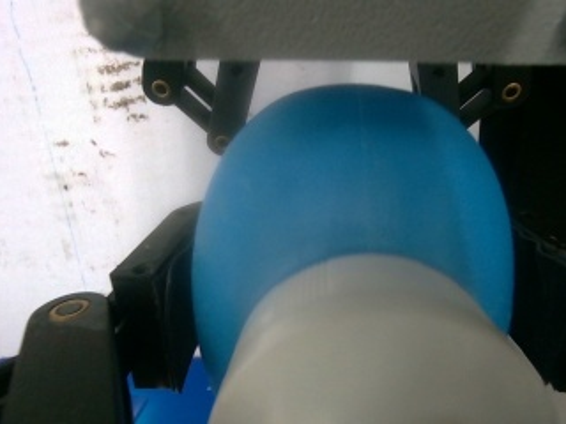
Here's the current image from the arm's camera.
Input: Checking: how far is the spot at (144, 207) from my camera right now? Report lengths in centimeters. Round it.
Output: 29 centimeters
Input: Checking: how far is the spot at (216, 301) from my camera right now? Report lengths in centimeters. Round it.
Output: 7 centimeters
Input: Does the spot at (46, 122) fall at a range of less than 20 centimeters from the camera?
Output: no
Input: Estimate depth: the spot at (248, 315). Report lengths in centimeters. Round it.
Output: 7 centimeters
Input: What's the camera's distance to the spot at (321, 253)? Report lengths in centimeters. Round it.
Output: 6 centimeters
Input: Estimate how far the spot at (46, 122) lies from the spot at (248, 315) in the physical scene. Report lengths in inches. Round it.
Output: 11 inches
